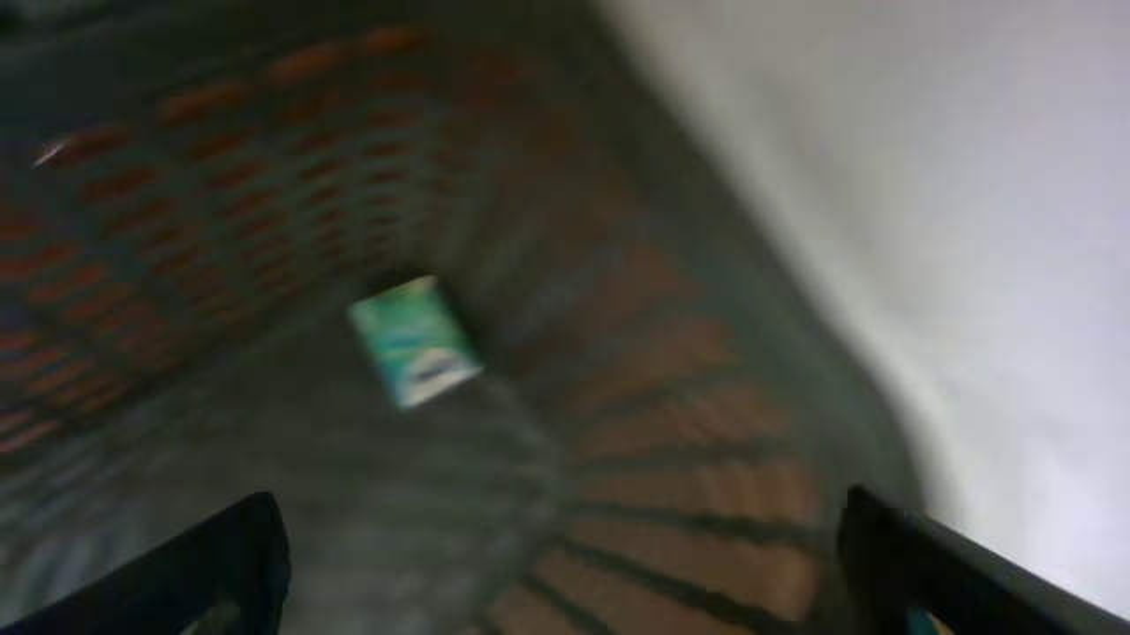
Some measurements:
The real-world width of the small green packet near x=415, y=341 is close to 6.2 centimetres.
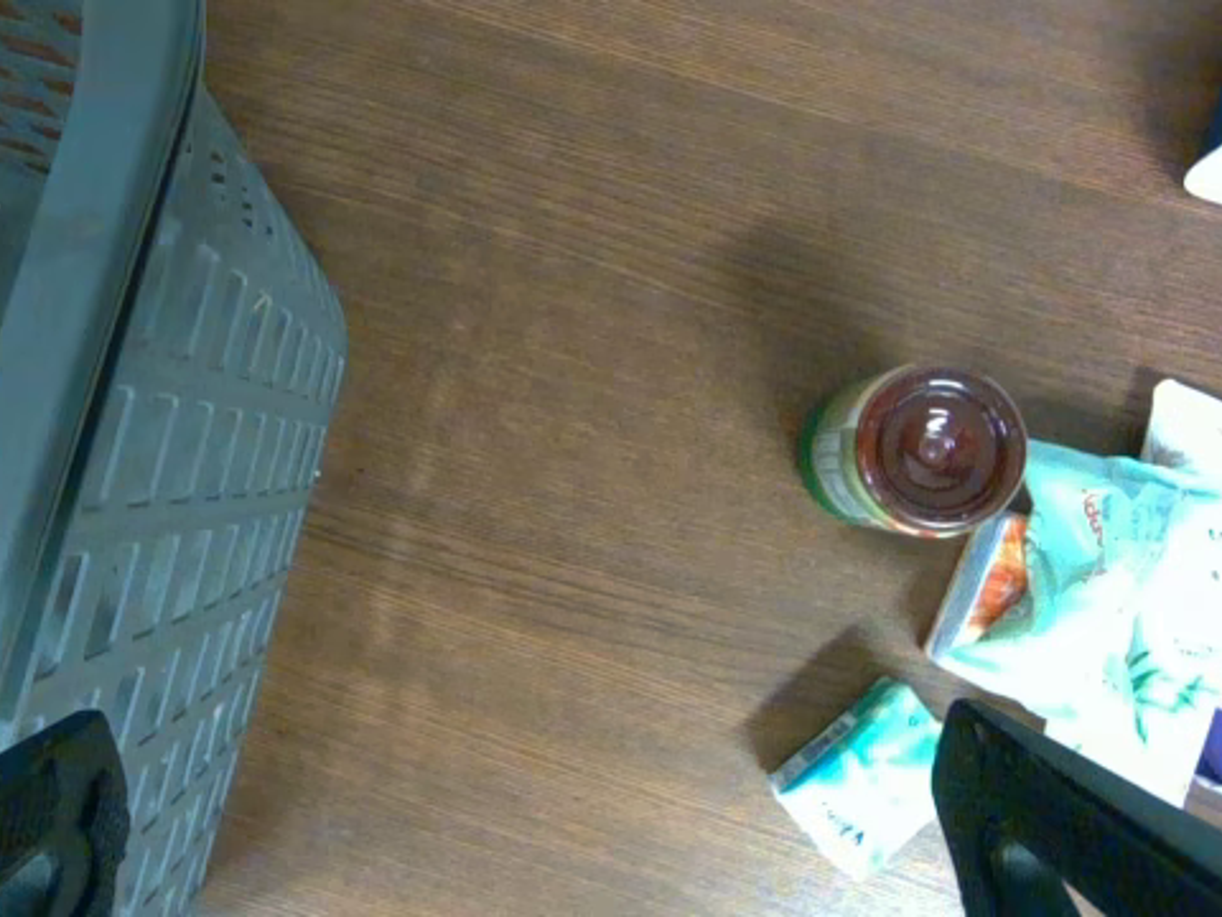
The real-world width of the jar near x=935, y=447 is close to 8.3 centimetres.
